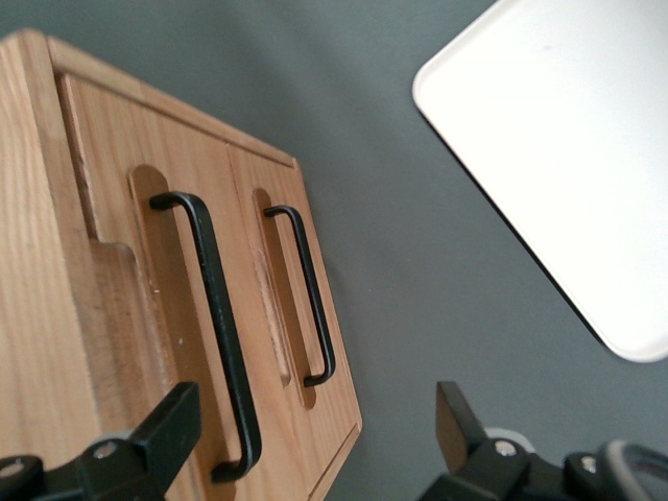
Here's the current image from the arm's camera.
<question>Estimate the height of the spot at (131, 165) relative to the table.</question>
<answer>about 28 cm</answer>
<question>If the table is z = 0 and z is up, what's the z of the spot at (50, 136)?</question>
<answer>about 32 cm</answer>
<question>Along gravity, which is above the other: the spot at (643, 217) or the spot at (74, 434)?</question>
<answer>the spot at (74, 434)</answer>
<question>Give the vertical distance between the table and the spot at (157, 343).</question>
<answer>about 29 cm</answer>
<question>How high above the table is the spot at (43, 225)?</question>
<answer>about 33 cm</answer>
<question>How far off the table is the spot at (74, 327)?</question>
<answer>about 33 cm</answer>
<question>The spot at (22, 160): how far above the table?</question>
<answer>about 33 cm</answer>
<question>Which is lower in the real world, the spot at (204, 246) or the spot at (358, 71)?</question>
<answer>the spot at (358, 71)</answer>
